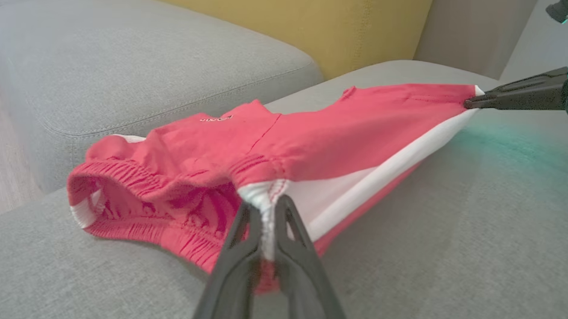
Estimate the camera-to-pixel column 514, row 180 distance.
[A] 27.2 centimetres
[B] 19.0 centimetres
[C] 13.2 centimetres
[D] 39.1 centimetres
[A]

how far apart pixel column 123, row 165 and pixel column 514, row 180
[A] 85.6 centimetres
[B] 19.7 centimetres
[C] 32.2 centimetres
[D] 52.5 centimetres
[C]

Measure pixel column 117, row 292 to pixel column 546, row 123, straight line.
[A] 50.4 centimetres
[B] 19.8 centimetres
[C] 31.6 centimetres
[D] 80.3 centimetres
[A]

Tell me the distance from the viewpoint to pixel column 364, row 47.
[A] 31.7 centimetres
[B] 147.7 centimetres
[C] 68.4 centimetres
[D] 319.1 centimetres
[C]

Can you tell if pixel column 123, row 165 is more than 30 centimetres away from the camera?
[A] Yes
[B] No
[B]

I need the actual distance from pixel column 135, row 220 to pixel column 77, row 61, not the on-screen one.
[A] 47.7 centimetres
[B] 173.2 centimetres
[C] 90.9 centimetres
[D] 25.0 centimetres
[A]

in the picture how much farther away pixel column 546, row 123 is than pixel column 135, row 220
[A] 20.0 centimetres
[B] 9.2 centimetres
[A]

